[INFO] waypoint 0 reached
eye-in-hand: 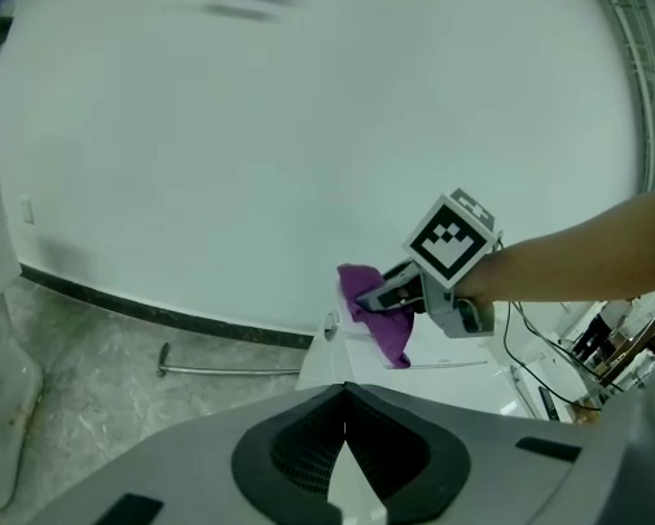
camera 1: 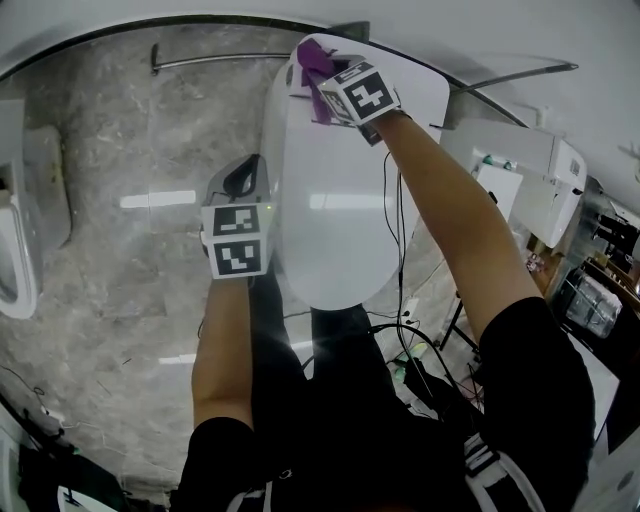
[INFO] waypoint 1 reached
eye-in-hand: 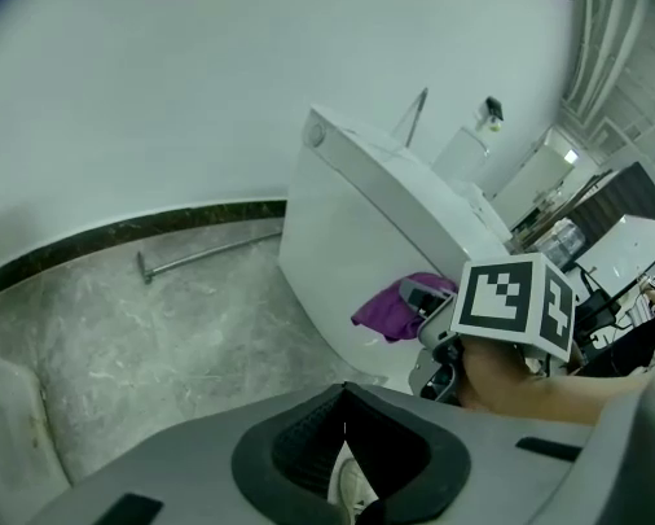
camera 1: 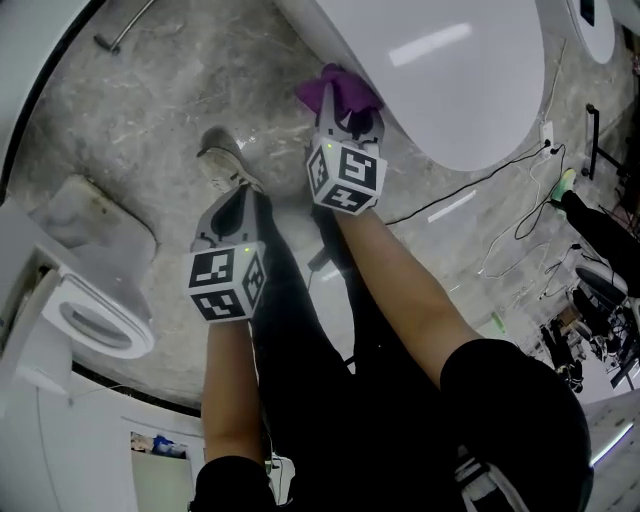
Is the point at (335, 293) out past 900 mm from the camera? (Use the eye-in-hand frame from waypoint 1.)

no

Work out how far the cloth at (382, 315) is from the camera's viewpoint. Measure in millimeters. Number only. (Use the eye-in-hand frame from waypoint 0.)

263

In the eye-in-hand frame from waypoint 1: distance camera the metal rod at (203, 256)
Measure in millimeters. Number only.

615

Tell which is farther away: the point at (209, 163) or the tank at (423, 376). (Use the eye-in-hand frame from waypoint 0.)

point at (209, 163)

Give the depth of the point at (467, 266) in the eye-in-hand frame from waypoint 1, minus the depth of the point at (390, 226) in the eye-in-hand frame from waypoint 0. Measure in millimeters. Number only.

-420

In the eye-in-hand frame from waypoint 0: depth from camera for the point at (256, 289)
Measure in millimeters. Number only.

612

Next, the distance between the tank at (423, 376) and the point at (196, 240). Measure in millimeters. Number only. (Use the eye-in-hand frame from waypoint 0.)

616

